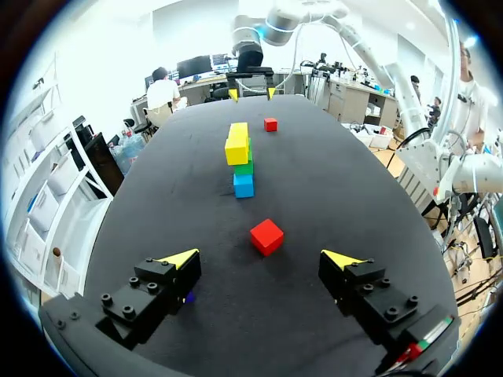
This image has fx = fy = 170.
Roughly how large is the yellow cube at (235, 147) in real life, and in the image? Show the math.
Actual size ≈ 4.1 cm
Edges: (235, 137), (237, 164)
Apparent size = √((237 − 235)² + (164 − 137)²) = 27 px
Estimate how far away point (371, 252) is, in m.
0.190
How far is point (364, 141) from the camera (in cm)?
170.0
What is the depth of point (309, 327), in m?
0.134
